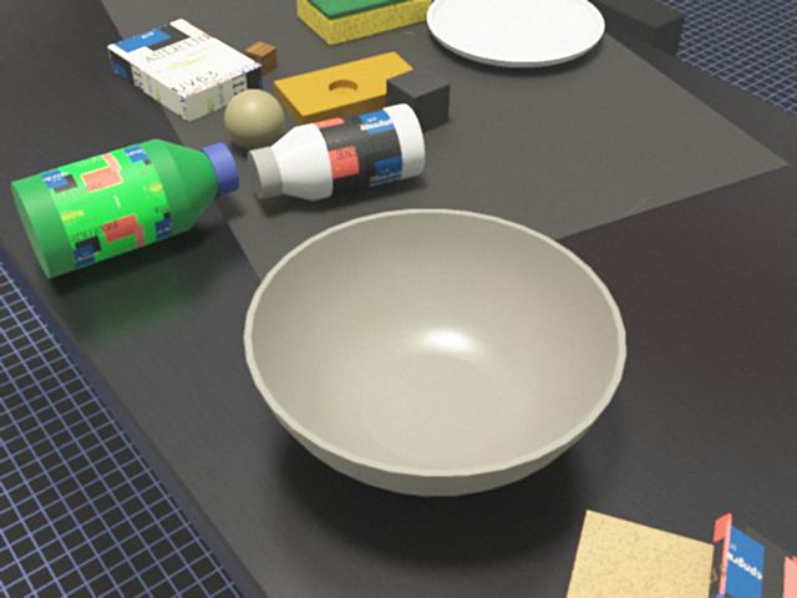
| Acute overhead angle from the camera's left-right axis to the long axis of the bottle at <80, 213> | 32 degrees |
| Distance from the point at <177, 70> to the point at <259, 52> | 65mm |
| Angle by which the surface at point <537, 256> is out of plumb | 16 degrees |
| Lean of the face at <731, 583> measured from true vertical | 62 degrees |
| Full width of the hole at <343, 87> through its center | 22mm |
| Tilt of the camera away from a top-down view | 48 degrees |
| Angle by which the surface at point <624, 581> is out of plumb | 90 degrees |
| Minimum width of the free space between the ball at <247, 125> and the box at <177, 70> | 36mm |
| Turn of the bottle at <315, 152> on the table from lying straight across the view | 23 degrees |
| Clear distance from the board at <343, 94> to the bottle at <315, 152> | 51mm |
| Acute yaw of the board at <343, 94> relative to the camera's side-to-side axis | 28 degrees |
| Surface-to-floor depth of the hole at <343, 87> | 6mm |
